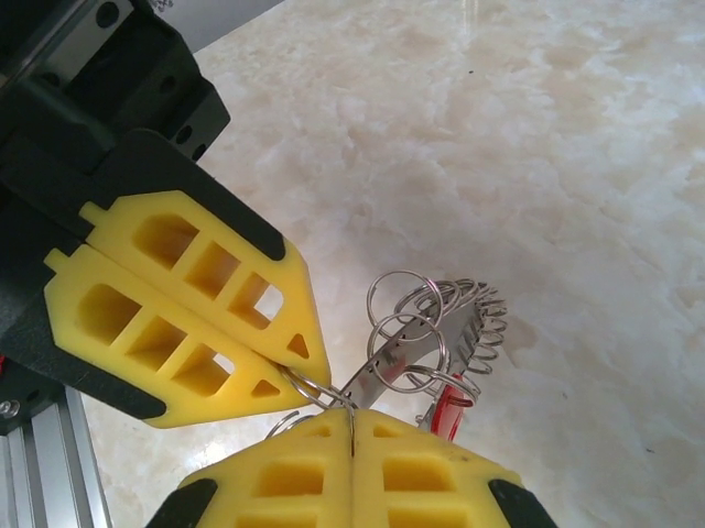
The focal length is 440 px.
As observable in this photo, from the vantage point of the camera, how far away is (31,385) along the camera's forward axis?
0.331 m

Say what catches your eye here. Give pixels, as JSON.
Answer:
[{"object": "red-headed key", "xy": [446, 413]}, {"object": "silvery keyring", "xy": [441, 330]}]

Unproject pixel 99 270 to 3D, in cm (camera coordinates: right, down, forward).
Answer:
(-5.1, 0.0, 8.6)

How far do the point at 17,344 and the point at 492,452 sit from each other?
23.6 centimetres

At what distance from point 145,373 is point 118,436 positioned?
0.263m

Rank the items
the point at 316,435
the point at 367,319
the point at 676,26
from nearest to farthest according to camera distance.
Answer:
the point at 316,435 < the point at 367,319 < the point at 676,26

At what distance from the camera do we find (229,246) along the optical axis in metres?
0.093

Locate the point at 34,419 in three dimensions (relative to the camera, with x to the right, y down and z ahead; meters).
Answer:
(-0.243, 0.116, 0.328)

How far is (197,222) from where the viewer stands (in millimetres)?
90

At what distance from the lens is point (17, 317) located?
0.083 metres

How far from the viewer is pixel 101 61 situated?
4.13 inches

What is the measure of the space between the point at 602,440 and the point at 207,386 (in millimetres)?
230

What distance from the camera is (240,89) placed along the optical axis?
48.6 centimetres

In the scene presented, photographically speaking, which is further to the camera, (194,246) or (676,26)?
(676,26)

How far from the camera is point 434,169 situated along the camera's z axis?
1.186 feet

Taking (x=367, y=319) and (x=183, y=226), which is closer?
(x=183, y=226)

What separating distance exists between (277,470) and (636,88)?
42.0 cm

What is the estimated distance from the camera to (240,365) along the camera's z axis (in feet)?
0.321
